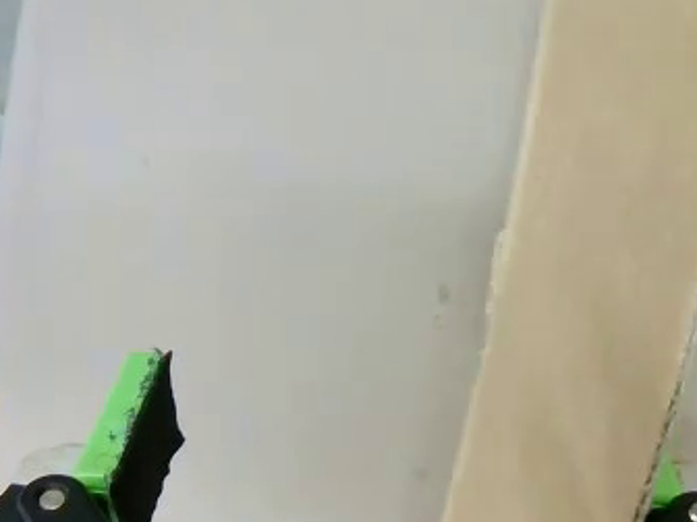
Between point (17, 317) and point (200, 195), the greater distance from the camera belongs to point (17, 317).
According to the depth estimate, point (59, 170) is 44.4 centimeters from the camera.
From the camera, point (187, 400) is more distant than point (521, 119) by 10.0 centimeters.
